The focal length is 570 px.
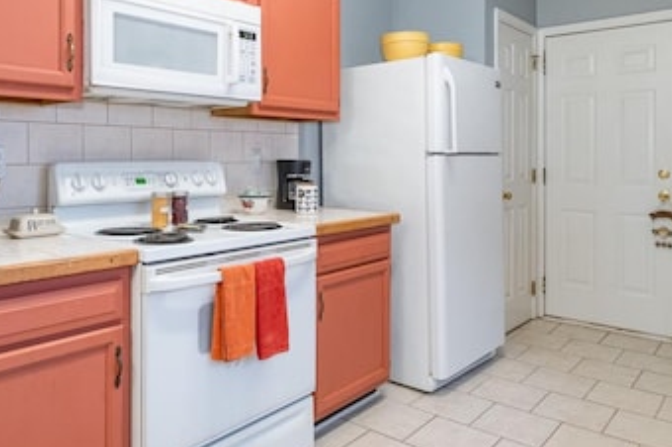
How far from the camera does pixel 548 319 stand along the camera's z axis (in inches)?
164

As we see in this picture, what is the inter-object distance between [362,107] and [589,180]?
1.87 m

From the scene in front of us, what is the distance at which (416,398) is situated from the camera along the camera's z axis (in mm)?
2883

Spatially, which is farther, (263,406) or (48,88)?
(263,406)

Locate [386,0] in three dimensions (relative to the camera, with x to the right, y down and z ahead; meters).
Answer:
(0.33, -1.47, 3.56)

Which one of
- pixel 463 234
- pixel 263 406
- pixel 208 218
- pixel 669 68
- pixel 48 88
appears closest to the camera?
pixel 48 88

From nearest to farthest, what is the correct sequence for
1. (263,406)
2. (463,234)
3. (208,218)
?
(263,406) < (208,218) < (463,234)

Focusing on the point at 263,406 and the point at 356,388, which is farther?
the point at 356,388

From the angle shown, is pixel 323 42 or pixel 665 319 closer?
pixel 323 42

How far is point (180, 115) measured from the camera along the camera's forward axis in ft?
8.15

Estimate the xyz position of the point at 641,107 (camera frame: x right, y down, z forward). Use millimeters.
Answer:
(1963, -759, 3610)

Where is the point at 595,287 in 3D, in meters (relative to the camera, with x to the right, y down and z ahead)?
(1.75, 0.41, 3.95)

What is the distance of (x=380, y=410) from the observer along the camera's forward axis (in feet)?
9.04

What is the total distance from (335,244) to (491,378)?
4.30 feet

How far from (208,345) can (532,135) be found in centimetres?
297

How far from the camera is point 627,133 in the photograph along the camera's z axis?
3676mm

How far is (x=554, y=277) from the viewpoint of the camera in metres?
4.13

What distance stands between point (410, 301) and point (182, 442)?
1.41 meters

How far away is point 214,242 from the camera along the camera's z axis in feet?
6.03

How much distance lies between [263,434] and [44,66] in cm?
145

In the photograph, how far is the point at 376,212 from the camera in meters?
2.81

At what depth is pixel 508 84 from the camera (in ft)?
11.9

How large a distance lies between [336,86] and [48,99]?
144 cm
